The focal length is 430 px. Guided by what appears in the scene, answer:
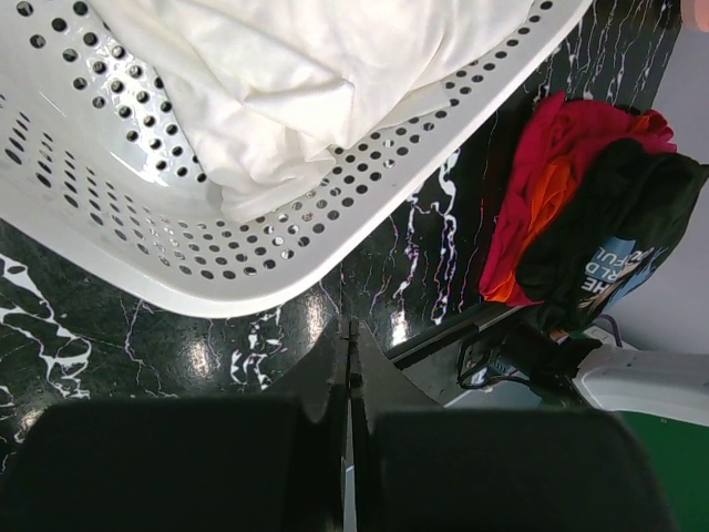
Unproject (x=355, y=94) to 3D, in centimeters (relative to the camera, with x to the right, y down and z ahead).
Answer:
(-0.1, -10.3, 25.2)

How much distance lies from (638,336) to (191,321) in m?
0.794

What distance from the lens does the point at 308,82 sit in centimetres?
22.4

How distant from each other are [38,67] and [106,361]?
17.7cm

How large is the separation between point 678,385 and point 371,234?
0.994 feet

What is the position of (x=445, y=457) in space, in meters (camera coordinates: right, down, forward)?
(0.007, 0.014, 0.033)

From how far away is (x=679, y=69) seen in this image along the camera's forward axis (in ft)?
1.954

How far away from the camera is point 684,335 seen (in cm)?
71.8

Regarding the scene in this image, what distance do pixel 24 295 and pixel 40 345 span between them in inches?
1.38

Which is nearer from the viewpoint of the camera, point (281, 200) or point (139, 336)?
point (281, 200)

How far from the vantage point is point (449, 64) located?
0.274 metres

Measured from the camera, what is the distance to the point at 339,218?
0.237 m

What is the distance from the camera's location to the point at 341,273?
37.4 cm

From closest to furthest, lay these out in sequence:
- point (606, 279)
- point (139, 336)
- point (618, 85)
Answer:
point (139, 336)
point (606, 279)
point (618, 85)

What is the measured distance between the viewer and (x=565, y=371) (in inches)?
20.26

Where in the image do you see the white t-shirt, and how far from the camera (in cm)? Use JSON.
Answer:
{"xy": [299, 78], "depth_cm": 22.0}

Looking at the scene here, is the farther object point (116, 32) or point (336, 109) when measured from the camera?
point (336, 109)

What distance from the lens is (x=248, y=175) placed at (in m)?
0.241
